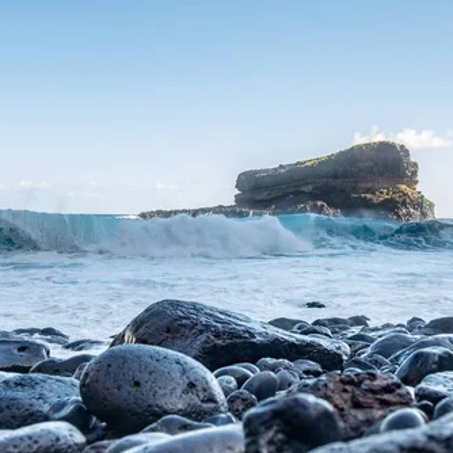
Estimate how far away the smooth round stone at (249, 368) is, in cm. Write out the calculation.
Endpoints: (234, 364), (260, 371)
Physical span ~ 14.0 cm
Apparent span = sqrt((260 - 234)**2 + (371 - 364)**2) = 27 px
Focal length ~ 740 px
Depth = focal length * physical span / apparent span = 740 * 14.0 / 27 = 383.7 cm
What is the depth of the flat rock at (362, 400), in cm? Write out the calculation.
Endpoints: (296, 390), (412, 391)
Physical span ~ 29.8 cm
Apparent span = sqrt((412 - 296)**2 + (391 - 390)**2) = 116 px
Depth = focal length * physical span / apparent span = 740 * 29.8 / 116 = 190.1 cm
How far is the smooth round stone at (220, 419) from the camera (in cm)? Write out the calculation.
Endpoints: (204, 422), (234, 417)
Physical span ~ 9.7 cm
Apparent span = sqrt((234 - 204)**2 + (422 - 417)**2) = 30 px
Depth = focal length * physical span / apparent span = 740 * 9.7 / 30 = 239.3 cm
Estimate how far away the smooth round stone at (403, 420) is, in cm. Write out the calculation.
Endpoints: (379, 424), (427, 418)
Physical span ~ 10.5 cm
Apparent span = sqrt((427 - 379)**2 + (424 - 418)**2) = 48 px
Depth = focal length * physical span / apparent span = 740 * 10.5 / 48 = 161.9 cm
